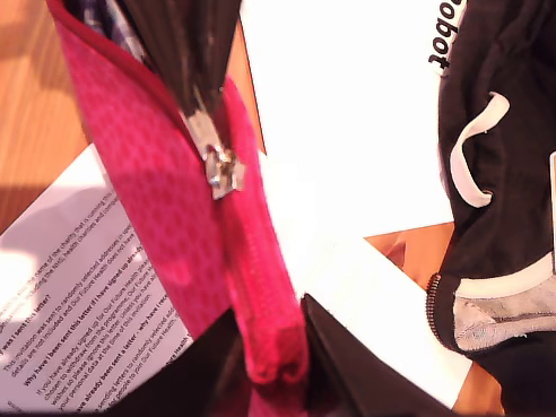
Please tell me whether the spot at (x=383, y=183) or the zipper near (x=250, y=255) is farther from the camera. The spot at (x=383, y=183)
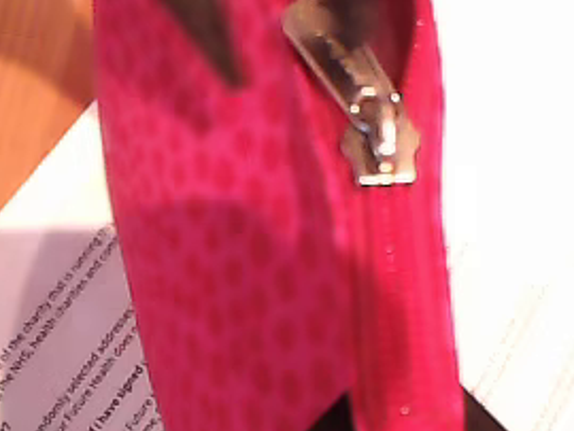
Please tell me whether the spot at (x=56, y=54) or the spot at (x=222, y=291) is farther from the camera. The spot at (x=56, y=54)
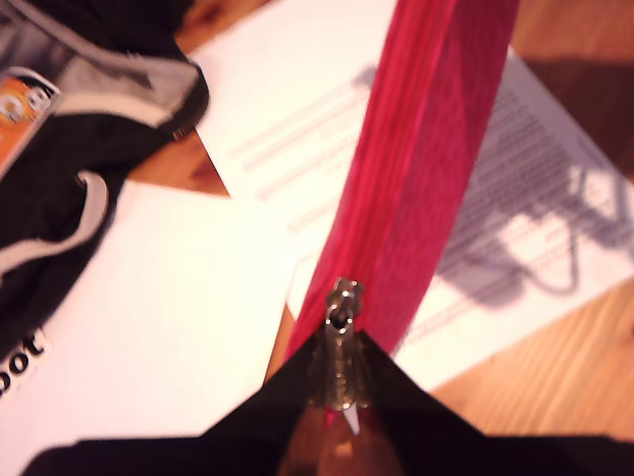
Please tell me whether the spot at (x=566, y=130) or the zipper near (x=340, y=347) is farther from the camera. The spot at (x=566, y=130)
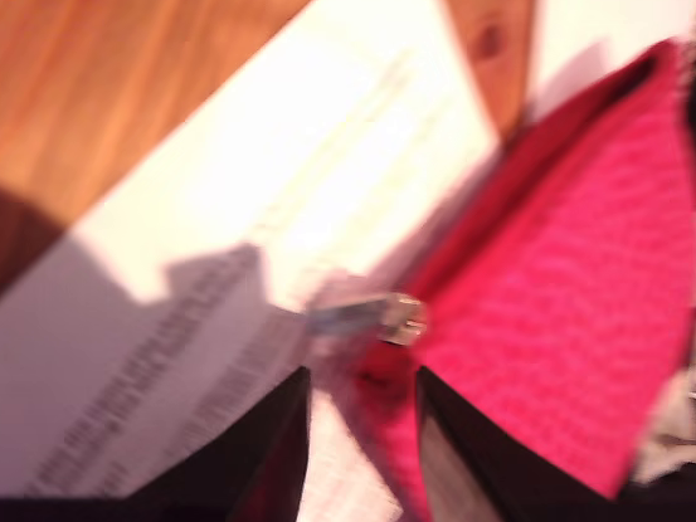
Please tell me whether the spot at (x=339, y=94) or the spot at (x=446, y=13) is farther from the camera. The spot at (x=446, y=13)
